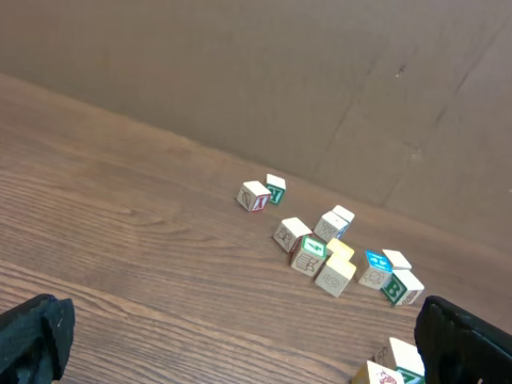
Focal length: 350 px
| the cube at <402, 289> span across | 4.0 cm. |
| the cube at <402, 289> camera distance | 40.2 cm. |
